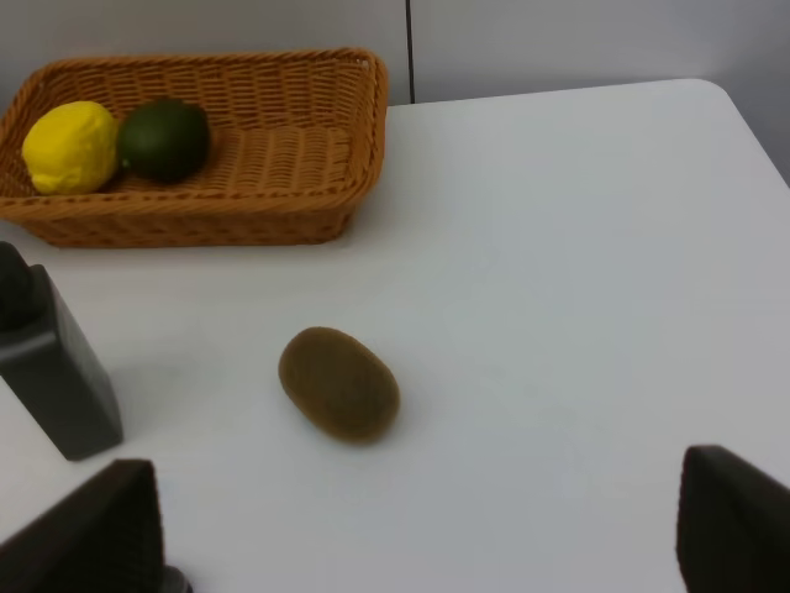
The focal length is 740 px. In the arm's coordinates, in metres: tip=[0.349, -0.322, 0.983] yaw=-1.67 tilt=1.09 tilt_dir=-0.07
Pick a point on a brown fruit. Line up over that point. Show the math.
Brown fruit: pixel (340, 384)
Where the gripper would land: below the picture
Offset right in the picture ≈ -0.045 m
Offset up in the picture ≈ 0.184 m
Picture right, in the arm's axes = (cos(yaw), sin(yaw)) = (cos(-1.67), sin(-1.67)) = (-0.099, -0.995)
Picture up, in the arm's axes = (-sin(yaw), cos(yaw)) = (0.995, -0.099)
Move = offset right × picture right + offset up × picture up = -0.045 × (-0.099, -0.995) + 0.184 × (0.995, -0.099) = (0.188, 0.027) m
Goal = tip + move = (0.349, -0.322) + (0.188, 0.027) = (0.537, -0.295) m
Distance to move = √(0.188² + 0.027²) = 0.190 m
Already lined up (within 0.02 m)? 0.190 ≥ 0.02, so no
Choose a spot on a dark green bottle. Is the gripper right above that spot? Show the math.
Dark green bottle: pixel (49, 363)
Where the gripper would land: below the picture
Offset right in the picture ≈ -0.187 m
Offset up in the picture ≈ 0.169 m
Picture right, in the arm's axes = (cos(yaw), sin(yaw)) = (cos(-1.67), sin(-1.67)) = (-0.099, -0.995)
Picture up, in the arm's axes = (-sin(yaw), cos(yaw)) = (0.995, -0.099)
Move = offset right × picture right + offset up × picture up = -0.187 × (-0.099, -0.995) + 0.169 × (0.995, -0.099) = (0.187, 0.169) m
Goal = tip + move = (0.349, -0.322) + (0.187, 0.169) = (0.536, -0.153) m
Distance to move = √(0.187² + 0.169²) = 0.252 m
Lined up (within 0.02 m)? 0.252 ≥ 0.02, so no
